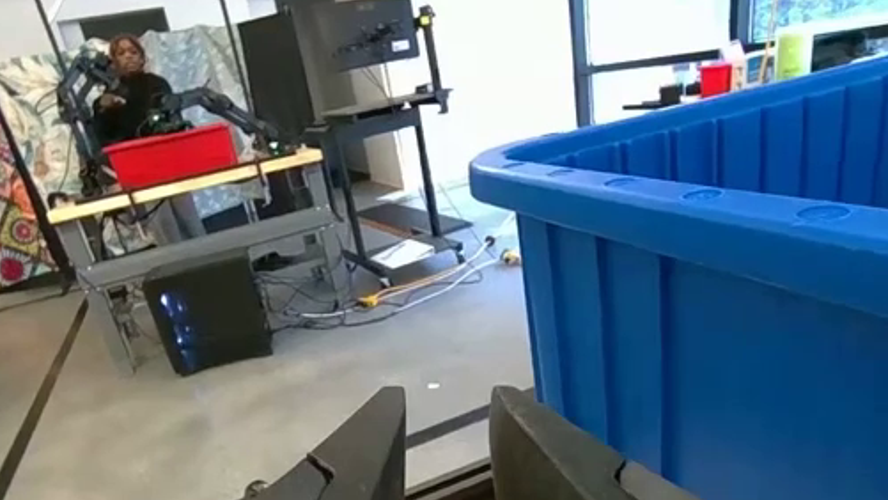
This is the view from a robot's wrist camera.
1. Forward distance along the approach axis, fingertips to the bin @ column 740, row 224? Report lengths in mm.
27 mm
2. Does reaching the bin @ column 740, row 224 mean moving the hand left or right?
Right
